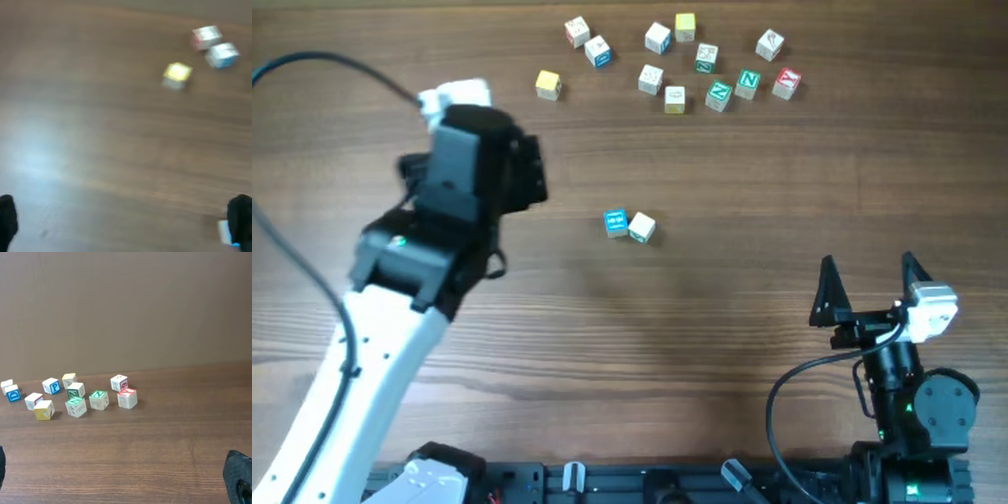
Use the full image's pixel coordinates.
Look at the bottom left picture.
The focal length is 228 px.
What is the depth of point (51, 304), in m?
0.584
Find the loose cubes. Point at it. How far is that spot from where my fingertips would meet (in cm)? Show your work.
Where the fingertips would meet: pixel (114, 461), depth ≈ 9.5 cm
Loose cubes: pixel (76, 407), depth ≈ 45.9 cm
Forward = object depth − fingertip depth = 45.9 − 9.5 = 36.4 cm
Right of the fingertips ≈ -7.6 cm
Down from the fingertips ≈ 2.6 cm
Distance = √(forward² + right² + down²) = √(36.4² + (-7.6)² + 2.6²) = 37.3 cm
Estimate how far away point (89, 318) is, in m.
0.590
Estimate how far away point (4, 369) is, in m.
0.677
